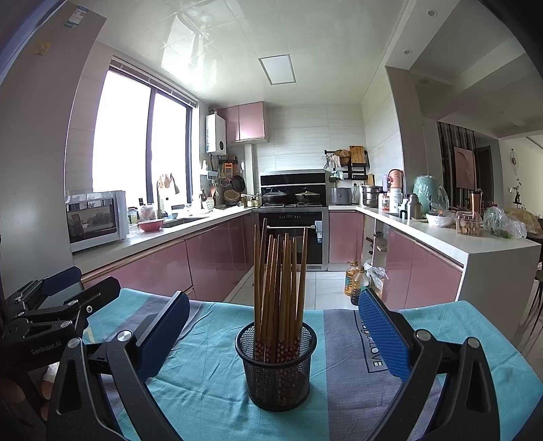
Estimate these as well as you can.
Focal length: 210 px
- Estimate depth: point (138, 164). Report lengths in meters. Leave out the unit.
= 1.508
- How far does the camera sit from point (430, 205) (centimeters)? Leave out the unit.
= 126.1
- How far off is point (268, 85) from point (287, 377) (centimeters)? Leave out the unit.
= 269.5
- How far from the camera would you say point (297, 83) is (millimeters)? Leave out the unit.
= 2005
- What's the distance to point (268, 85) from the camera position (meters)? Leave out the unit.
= 2.040
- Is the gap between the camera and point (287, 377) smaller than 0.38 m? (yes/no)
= Yes
